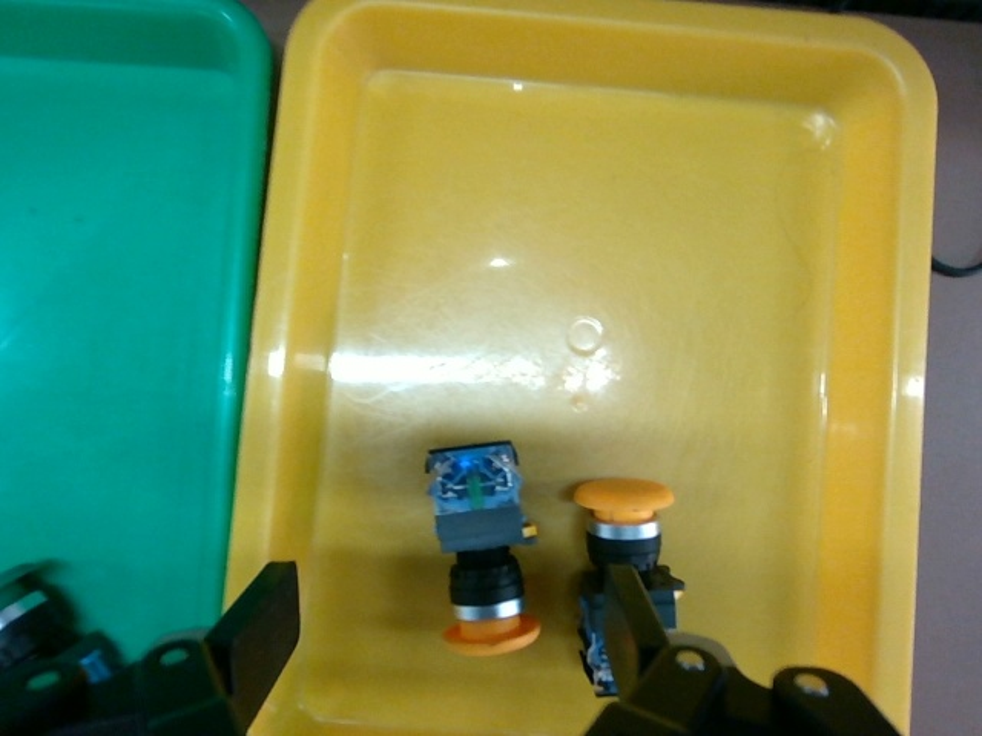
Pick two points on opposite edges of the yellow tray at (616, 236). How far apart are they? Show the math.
Physical size ≈ 26.4 cm
Opposite edges: (251, 358), (923, 388)
Size in the image = √((923 - 251)² + (388 - 358)²) = 673 px
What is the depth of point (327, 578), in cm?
24.9
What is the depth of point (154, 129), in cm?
26.0
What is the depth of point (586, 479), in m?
0.25
